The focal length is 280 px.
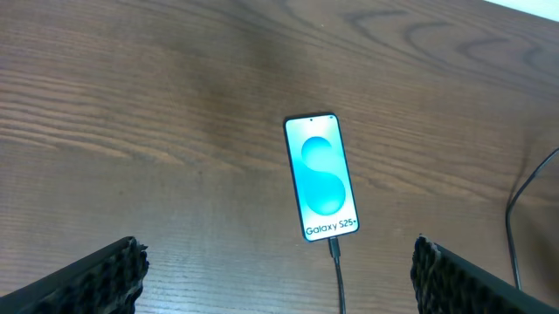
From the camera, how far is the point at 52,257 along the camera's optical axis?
29.5 cm

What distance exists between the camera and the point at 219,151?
0.349 meters

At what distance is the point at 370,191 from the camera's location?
385 mm

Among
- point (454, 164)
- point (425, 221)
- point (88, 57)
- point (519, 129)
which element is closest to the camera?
point (88, 57)

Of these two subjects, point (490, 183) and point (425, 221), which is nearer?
point (425, 221)

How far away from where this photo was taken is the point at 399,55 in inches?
16.96

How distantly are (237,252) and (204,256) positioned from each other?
3.7cm

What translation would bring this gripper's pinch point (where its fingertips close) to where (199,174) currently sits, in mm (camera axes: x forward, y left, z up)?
(245, 97, 14)

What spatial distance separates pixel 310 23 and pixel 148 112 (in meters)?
0.252

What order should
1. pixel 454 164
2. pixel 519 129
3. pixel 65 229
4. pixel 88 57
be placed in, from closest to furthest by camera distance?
pixel 65 229 → pixel 88 57 → pixel 454 164 → pixel 519 129

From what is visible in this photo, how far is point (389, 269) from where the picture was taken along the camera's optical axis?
0.373 meters

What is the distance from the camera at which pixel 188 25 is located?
1.198 ft

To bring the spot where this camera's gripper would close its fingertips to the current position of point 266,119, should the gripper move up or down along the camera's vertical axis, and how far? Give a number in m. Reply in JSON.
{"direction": "up", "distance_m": 0.082}

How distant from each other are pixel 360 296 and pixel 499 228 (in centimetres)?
24.6

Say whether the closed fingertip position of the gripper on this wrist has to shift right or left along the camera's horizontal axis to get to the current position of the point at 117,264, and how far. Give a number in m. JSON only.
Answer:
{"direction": "left", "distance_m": 0.046}

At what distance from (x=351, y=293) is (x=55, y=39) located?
471mm

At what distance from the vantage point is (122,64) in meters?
0.340

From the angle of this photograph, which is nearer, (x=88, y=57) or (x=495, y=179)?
(x=88, y=57)

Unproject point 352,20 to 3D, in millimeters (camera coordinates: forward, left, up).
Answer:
(422, -105, 205)

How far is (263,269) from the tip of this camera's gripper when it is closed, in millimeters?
264

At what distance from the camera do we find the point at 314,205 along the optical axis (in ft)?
1.168

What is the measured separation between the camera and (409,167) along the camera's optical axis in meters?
0.404

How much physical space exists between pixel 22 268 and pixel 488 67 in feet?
2.258

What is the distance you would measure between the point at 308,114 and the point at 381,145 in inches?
4.44

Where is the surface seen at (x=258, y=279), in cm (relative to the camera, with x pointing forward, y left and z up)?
(33.6, 2.8, -14.5)

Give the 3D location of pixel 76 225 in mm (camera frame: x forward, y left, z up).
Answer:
(304, 222, -74)

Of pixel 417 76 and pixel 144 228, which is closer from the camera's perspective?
pixel 144 228
